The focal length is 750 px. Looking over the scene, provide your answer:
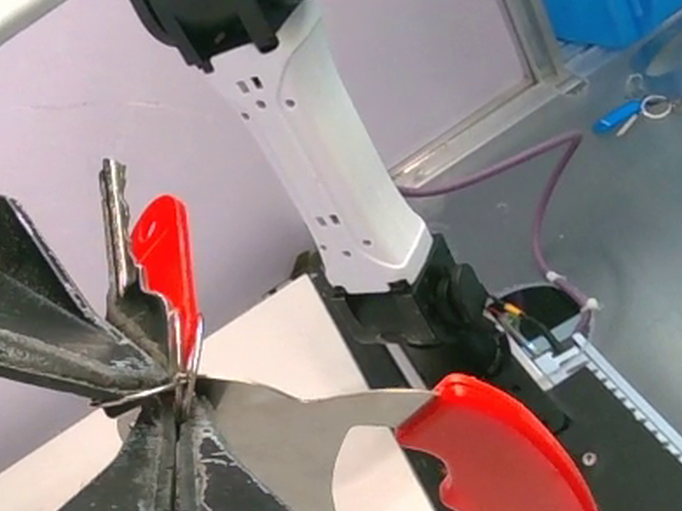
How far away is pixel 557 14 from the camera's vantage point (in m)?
0.87

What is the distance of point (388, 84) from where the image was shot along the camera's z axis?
837 mm

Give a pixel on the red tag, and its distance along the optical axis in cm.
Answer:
(164, 258), 14.9 cm

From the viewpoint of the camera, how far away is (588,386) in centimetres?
58.0

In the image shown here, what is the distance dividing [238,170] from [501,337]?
359 mm

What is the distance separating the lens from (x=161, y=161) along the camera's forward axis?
0.80m

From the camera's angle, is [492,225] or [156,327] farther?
[492,225]

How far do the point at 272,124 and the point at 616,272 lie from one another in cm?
33.1

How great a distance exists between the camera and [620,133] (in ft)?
2.50

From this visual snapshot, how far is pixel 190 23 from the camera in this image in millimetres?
422

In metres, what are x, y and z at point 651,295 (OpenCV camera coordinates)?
(0.227, 0.032, 0.618)

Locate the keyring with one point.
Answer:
[499, 468]

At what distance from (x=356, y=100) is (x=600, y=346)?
372 millimetres

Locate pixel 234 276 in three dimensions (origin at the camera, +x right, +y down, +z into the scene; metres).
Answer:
(-0.130, 0.025, 0.902)

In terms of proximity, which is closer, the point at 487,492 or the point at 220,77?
the point at 487,492

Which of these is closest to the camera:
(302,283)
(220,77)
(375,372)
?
(220,77)

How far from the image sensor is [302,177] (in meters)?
0.48

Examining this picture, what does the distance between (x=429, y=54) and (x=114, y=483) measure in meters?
0.79

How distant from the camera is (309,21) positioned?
0.43 meters
